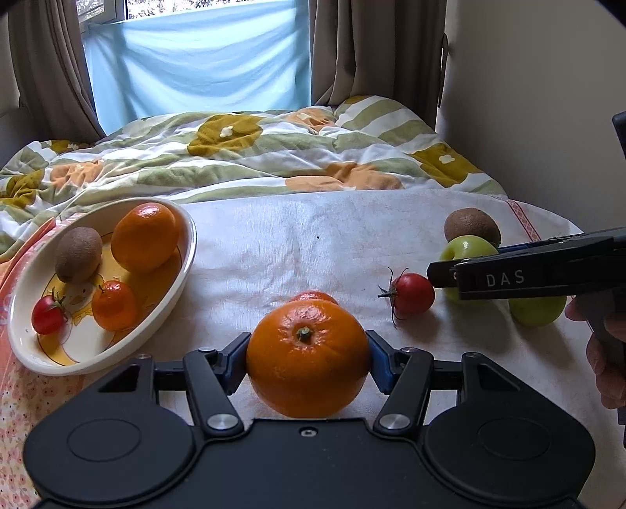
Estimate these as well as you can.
Can I get the width of the orange?

approximately 54 millimetres

So how far is the white cloth located at (x=313, y=243) from the orange located at (x=307, y=362)?

approximately 163 millimetres

What is the distance between the camera and the white cloth?

approximately 260 millimetres

What's the distance from my viewpoint to the orange?

approximately 108 millimetres

